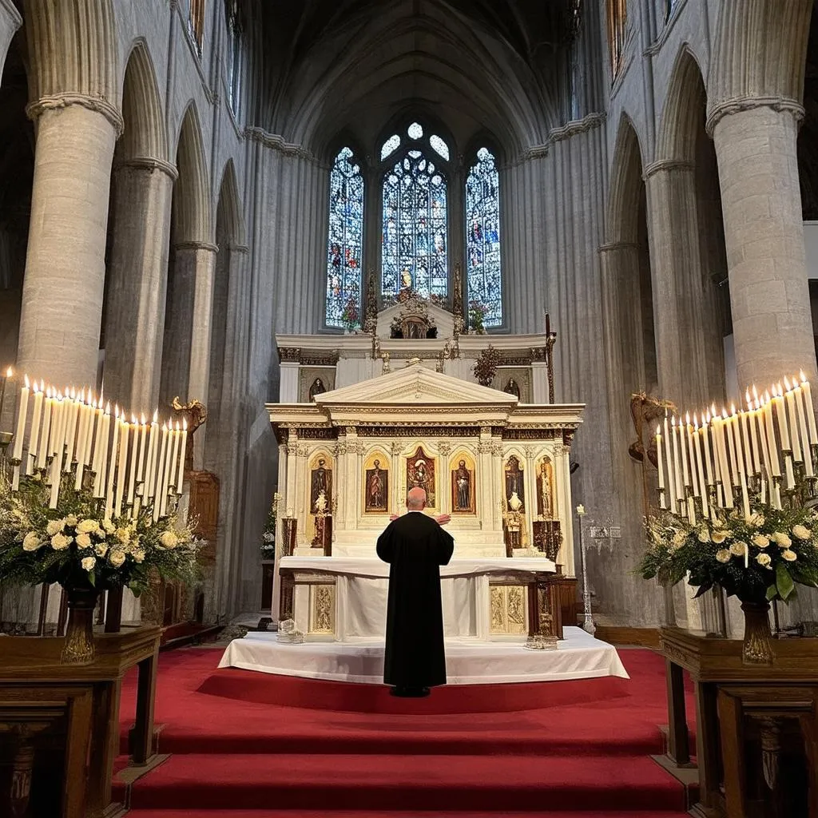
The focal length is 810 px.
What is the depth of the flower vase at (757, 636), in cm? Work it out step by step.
Edge pixels: (756, 602), (758, 663)
True size ≈ 37.7 cm
Size in pixels = √((758 - 756)² + (663 - 602)²) = 61 px
Distance from the camera = focal length · true size / size in pixels = 810 · 37.7 / 61 = 500.6 cm
